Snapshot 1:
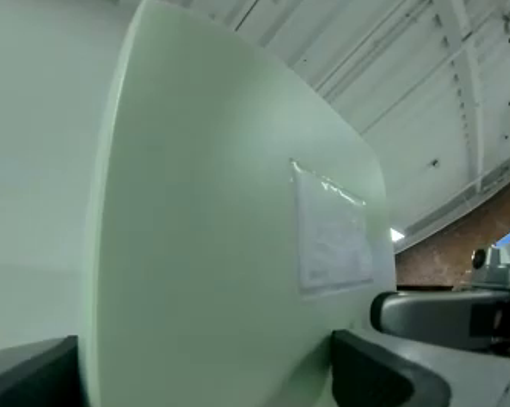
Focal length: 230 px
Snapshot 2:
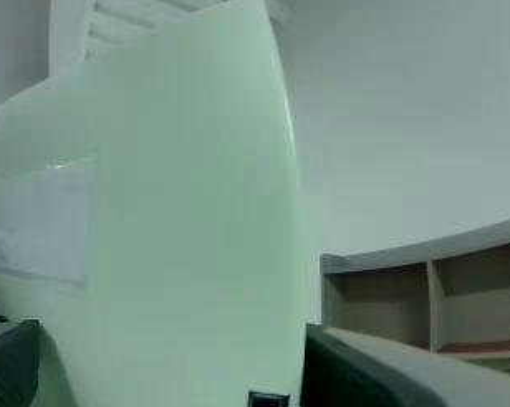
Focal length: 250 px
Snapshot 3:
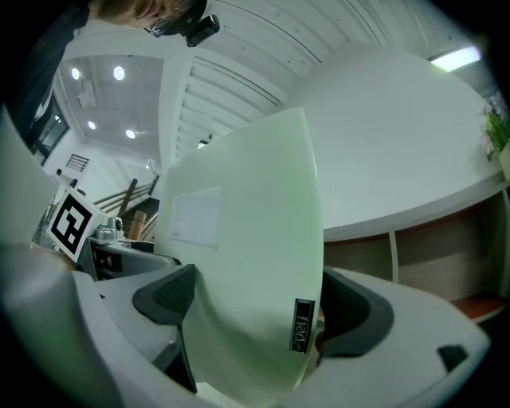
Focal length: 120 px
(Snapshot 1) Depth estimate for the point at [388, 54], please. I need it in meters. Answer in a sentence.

The point at [388, 54] sits about 1.63 m away.

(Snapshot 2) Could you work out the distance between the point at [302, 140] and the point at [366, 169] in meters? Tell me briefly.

Roughly 0.39 m in a straight line.

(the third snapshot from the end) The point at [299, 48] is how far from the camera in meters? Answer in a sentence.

It's about 1.48 m away.

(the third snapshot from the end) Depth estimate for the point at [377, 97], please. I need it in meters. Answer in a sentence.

I'd say 1.95 m.

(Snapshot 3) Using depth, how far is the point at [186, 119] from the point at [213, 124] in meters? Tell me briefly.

Estimated: 0.48 m.

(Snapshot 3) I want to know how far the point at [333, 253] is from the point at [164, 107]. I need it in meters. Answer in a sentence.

It comes to 2.25 m.

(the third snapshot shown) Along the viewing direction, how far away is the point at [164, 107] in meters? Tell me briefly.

Somewhere near 1.14 m.

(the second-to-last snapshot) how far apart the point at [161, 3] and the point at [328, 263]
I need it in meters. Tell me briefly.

roughly 1.88 m

